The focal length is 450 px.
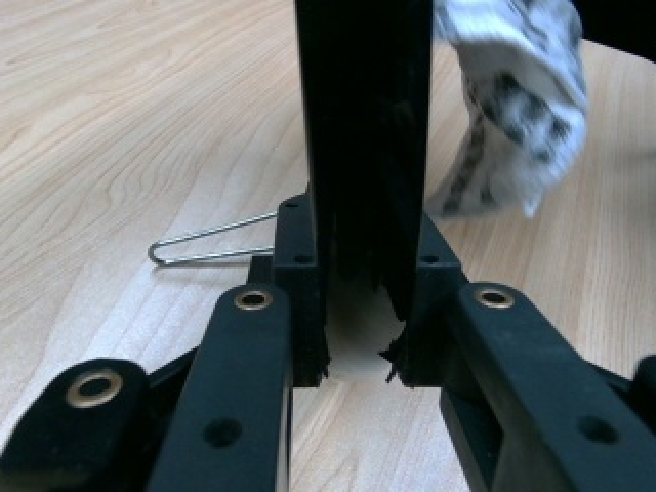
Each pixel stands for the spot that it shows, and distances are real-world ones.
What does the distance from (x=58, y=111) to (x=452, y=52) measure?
1.010 feet

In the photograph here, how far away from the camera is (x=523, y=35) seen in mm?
112

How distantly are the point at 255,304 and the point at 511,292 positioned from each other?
0.148 feet

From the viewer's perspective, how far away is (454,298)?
0.08 metres

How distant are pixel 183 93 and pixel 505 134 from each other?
0.733 feet

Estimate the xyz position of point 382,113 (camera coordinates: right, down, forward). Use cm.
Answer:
(0.8, -1.8, 6.2)

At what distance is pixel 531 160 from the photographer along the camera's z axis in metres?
0.13

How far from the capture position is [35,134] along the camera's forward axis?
23.7 centimetres

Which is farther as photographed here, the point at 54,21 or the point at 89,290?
the point at 54,21

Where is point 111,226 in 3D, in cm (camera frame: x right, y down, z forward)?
(-10.0, -0.9, 20.2)

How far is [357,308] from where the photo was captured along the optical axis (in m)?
0.09

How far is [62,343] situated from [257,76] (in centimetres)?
22.1

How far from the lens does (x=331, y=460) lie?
0.15 metres

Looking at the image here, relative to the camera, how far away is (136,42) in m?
0.32

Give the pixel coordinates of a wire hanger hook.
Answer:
(206, 255)

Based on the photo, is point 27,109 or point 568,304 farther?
point 27,109

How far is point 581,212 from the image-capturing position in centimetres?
26.3

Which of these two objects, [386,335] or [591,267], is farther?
[591,267]
